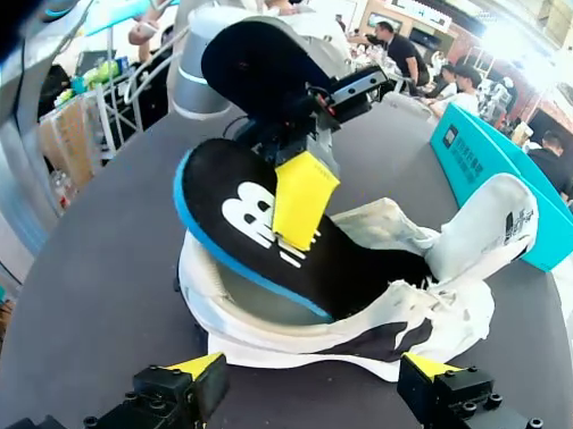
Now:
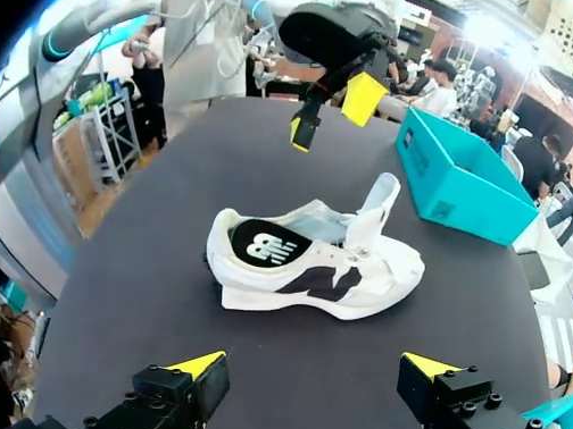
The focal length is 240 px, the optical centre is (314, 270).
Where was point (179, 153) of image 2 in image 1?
[173, 129]
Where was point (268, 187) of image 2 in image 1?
hidden
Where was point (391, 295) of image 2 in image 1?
[458, 349]
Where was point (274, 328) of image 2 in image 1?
[289, 396]
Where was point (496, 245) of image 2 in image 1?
[536, 271]
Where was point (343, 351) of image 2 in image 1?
[387, 425]
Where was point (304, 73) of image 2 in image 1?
hidden
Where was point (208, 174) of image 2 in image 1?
hidden
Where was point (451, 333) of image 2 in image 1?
[503, 384]
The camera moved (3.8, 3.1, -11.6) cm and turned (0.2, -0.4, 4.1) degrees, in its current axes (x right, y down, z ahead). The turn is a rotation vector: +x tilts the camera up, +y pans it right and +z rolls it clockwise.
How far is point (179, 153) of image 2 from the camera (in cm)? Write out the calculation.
Same point in image 1: (173, 129)
Lens distortion: too large to triangulate
Estimated depth ≈ 46.8 cm
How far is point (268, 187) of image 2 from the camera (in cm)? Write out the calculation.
Same point in image 1: hidden, so can't triangulate
Estimated depth ≈ 43.2 cm
